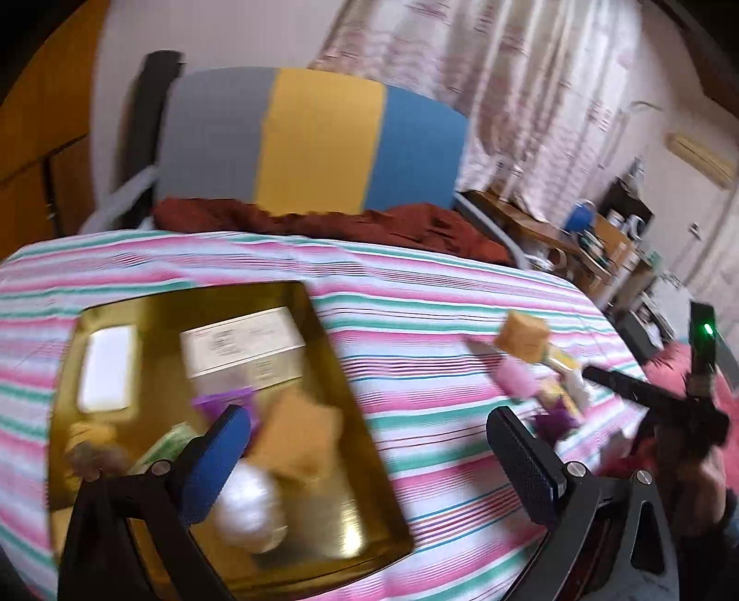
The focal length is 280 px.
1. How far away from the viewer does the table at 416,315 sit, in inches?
Roughly 15.8 in from the viewpoint.
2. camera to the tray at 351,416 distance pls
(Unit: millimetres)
It's about 225 mm away.
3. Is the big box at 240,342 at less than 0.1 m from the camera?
no
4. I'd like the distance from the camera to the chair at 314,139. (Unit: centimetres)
77.1 cm, roughly.
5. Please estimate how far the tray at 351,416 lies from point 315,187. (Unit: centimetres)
Close to 85.1 cm.
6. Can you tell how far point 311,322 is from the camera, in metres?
Depth: 0.285 m.
